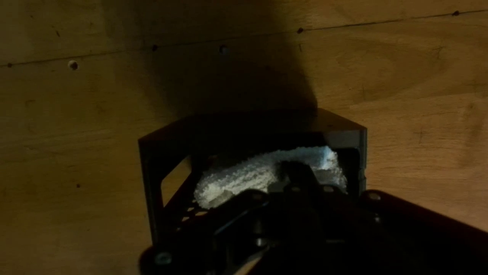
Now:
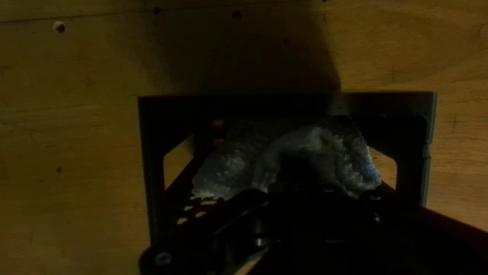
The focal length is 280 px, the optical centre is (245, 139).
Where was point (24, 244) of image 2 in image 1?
[52, 249]
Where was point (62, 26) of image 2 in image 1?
[75, 64]
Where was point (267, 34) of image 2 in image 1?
[250, 64]
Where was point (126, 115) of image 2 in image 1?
[133, 138]
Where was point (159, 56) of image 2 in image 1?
[158, 86]
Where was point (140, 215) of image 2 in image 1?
[149, 222]
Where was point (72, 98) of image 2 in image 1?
[86, 125]
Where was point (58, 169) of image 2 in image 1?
[78, 185]
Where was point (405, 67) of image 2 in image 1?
[374, 87]
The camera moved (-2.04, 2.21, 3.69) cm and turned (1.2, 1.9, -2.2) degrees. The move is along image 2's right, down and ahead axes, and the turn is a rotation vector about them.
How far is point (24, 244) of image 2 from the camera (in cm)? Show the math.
In image 1: (52, 249)
Lens distortion: small
Without the rotation = (52, 249) rotated by (-1.2, -1.9, 2.2) degrees = (32, 251)
Shift in x = 32 - 24 = 8 px, too small to triangulate
Depth: about 29.3 cm
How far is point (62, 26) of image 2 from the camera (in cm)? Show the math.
In image 1: (75, 64)
Lens distortion: small
Without the rotation = (75, 64) rotated by (-1.2, -1.9, 2.2) degrees = (66, 62)
Shift in y = 62 - 26 = 36 px
Pixels from centre = 62 - 139 = -77 px
Depth = (focal length * move down - pixels from centre * move ahead) / shift = (280 * 2.21 - (-77) * 3.69) / 36 = (618.8 - (-284.13)) / 36 = 902.93 / 36 = 25.1 cm
